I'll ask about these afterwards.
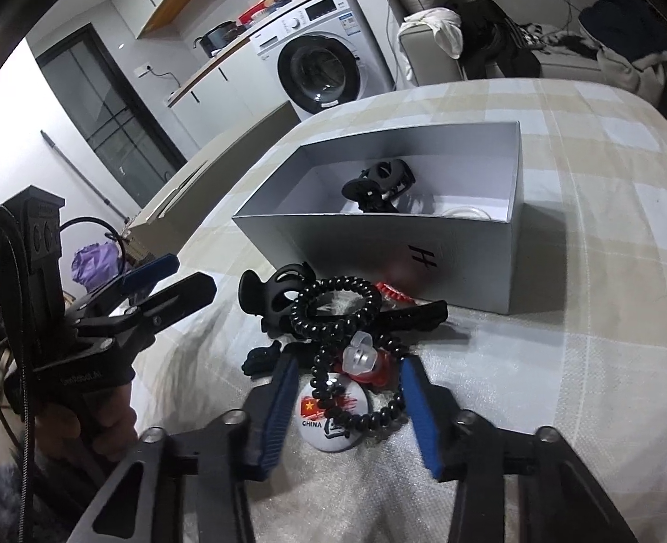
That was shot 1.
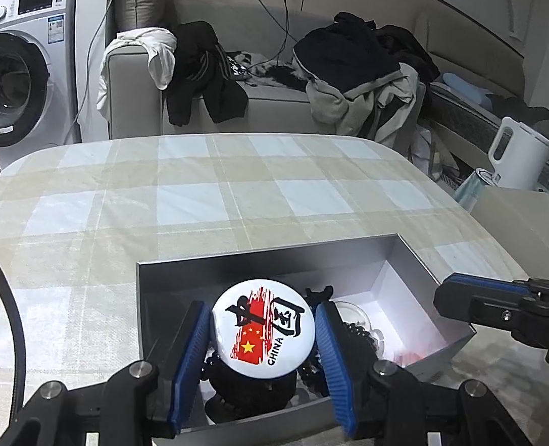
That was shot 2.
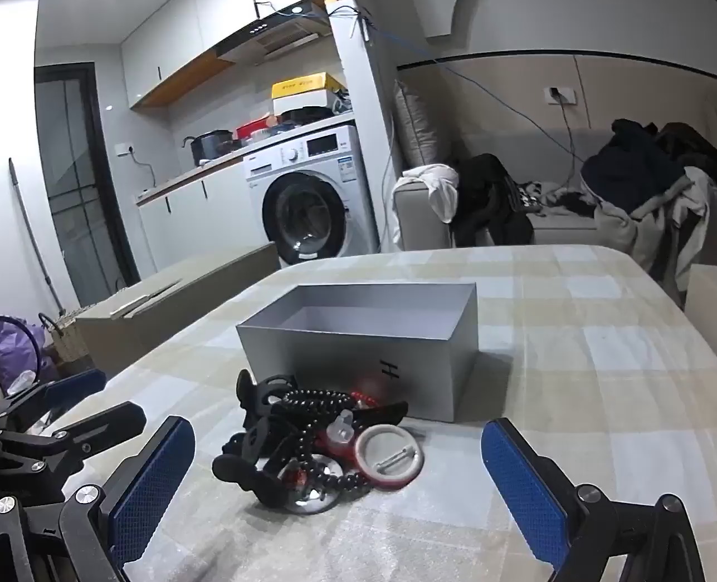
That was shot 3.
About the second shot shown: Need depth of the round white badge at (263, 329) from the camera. about 11.6 centimetres
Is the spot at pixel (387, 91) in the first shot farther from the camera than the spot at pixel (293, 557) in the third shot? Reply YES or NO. YES
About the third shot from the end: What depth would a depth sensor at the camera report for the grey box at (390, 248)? about 13.8 centimetres
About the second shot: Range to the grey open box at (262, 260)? about 18.9 centimetres
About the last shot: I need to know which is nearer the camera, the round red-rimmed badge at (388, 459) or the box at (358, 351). the round red-rimmed badge
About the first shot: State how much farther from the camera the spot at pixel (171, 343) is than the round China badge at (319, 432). about 12.4 centimetres
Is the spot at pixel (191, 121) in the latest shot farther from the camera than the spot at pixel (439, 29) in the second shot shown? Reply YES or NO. YES
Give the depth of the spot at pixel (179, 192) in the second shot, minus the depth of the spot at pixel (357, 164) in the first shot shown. 11.2 centimetres
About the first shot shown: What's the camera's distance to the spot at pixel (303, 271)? about 18.8 centimetres
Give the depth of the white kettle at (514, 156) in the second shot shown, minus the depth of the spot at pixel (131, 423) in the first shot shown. 57.0 centimetres
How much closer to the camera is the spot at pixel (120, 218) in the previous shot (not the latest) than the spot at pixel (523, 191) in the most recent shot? 101.5 centimetres
